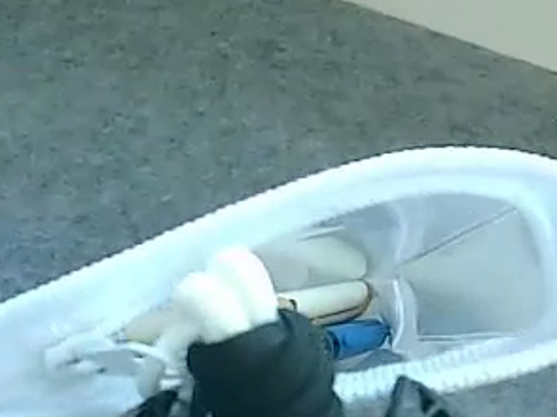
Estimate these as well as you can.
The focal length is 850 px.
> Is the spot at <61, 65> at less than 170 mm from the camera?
No.
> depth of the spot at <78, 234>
Approximately 357 mm.
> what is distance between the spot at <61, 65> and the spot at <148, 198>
Approximately 101 mm.
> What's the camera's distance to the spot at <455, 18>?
Approximately 460 mm.
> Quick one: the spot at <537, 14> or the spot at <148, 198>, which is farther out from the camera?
The spot at <537, 14>.
